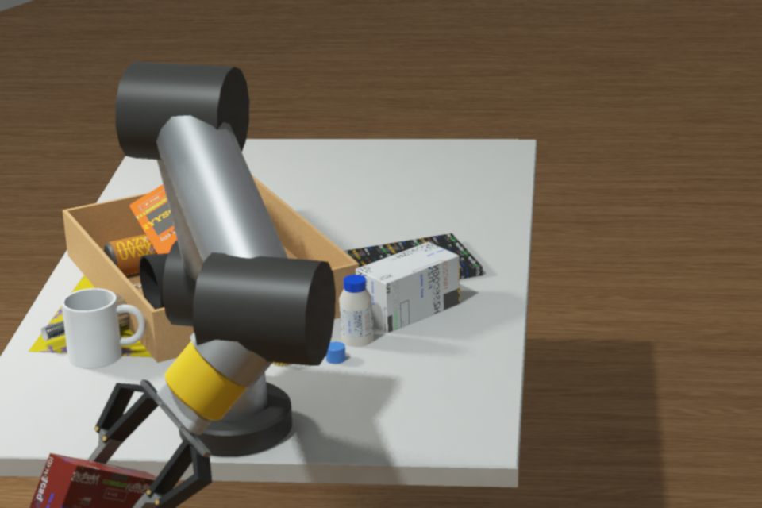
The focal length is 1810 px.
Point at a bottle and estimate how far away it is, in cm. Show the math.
Location: (355, 312)
Edges: (354, 274), (357, 346)
Apparent size = sqrt((357 - 354)^2 + (346 - 274)^2) = 72 px
Physical size: about 9.7 cm
Distance = focal length * physical size / apparent size = 1810 * 9.7 / 72 = 243.8 cm
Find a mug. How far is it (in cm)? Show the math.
Location: (96, 327)
Edges: (65, 331), (145, 321)
Apparent size = sqrt((145 - 65)^2 + (331 - 321)^2) = 81 px
Physical size: about 10.5 cm
Distance = focal length * physical size / apparent size = 1810 * 10.5 / 81 = 234.6 cm
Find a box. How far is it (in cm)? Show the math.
Location: (412, 285)
Edges: (401, 252), (426, 316)
Apparent size = sqrt((426 - 401)^2 + (316 - 252)^2) = 69 px
Physical size: about 9.6 cm
Distance = focal length * physical size / apparent size = 1810 * 9.6 / 69 = 251.8 cm
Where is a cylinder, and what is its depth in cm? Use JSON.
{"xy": [336, 353], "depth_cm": 237.7}
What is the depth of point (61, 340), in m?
2.473
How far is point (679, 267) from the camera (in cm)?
413.8
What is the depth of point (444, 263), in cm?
248.9
